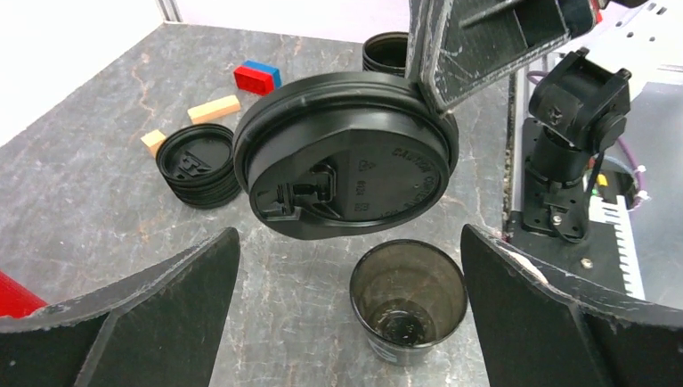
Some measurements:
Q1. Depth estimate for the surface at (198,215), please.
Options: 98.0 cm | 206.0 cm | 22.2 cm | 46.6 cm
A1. 46.6 cm

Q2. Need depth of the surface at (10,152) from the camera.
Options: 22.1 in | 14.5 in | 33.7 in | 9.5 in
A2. 22.1 in

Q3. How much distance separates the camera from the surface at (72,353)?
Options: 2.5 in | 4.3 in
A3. 2.5 in

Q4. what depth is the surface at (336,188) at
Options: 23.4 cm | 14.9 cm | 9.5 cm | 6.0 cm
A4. 14.9 cm

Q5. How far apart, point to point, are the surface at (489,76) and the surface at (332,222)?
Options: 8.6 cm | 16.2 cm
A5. 8.6 cm

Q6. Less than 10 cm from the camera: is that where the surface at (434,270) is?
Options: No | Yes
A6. No

